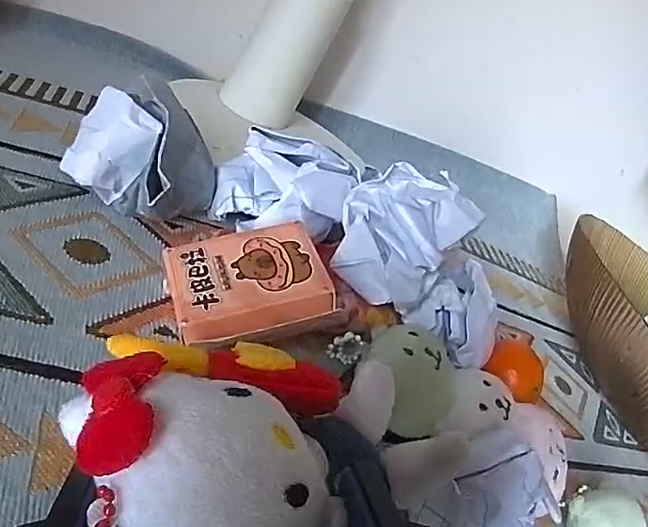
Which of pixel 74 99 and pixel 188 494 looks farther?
pixel 74 99

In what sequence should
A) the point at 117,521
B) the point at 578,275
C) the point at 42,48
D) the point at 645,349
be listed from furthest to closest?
the point at 578,275 → the point at 42,48 → the point at 645,349 → the point at 117,521

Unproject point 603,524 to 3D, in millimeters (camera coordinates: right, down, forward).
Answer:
(130, 110, 219)

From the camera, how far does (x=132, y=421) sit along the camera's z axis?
9.9 cm

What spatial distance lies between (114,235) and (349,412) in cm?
13.5

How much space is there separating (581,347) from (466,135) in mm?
212

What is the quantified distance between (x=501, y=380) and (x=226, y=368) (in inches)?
5.80

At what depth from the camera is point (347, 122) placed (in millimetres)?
458

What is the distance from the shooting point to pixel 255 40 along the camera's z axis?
13.42 inches

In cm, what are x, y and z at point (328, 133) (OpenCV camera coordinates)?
(0.5, -9.4, 41.2)

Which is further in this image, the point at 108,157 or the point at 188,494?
the point at 108,157

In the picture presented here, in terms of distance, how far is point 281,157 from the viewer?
25.0 centimetres

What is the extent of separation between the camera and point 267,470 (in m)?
0.109

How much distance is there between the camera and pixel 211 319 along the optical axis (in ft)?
0.628

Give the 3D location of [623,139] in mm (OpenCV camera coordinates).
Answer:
(311, -131, 532)

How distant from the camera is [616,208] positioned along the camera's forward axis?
0.586m

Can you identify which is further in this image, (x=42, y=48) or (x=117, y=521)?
(x=42, y=48)

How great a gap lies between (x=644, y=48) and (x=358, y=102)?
29.6 cm

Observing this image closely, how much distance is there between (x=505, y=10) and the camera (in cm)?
43.1

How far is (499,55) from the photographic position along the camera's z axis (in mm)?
454

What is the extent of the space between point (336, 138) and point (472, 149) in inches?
6.28

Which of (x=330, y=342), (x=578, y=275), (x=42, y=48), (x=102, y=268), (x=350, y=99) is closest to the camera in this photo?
(x=102, y=268)

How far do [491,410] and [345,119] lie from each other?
298mm
